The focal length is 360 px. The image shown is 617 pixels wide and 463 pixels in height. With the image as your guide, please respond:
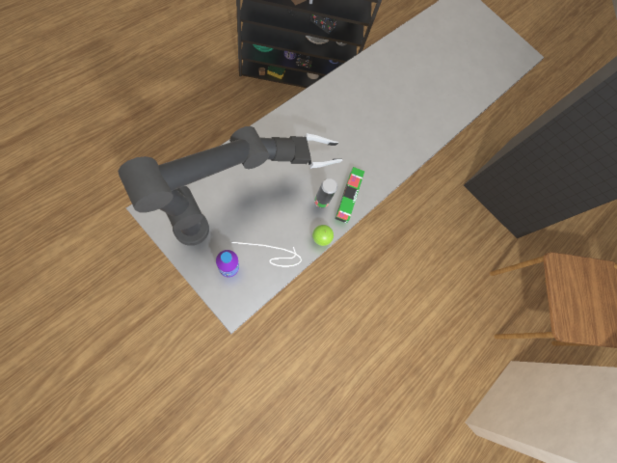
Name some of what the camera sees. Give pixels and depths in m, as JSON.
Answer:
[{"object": "bottle", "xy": [228, 262], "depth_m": 1.008}, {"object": "box", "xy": [349, 195], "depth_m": 1.237}, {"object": "can", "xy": [326, 193], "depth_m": 1.125}]

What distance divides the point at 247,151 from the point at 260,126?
14.08 inches

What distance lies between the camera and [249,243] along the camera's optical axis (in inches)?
45.74

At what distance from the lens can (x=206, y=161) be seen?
0.873 metres

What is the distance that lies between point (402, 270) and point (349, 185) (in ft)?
3.490

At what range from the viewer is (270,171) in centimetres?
125.6

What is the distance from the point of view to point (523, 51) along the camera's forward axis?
1642 mm

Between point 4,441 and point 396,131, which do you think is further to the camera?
point 4,441

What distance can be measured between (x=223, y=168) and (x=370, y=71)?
87.1 centimetres

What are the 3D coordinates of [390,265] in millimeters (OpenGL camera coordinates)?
(496, -206, -2138)

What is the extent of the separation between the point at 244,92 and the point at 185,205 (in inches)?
65.49

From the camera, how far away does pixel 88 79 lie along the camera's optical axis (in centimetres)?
219.2

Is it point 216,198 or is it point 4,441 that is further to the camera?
point 4,441

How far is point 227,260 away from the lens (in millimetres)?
998

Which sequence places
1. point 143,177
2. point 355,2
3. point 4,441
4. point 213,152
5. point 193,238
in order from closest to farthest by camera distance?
point 143,177
point 213,152
point 193,238
point 4,441
point 355,2

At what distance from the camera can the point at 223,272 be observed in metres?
1.058

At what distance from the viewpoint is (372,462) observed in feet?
5.909

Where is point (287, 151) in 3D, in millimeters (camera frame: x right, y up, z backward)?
(-62, 237, -1060)
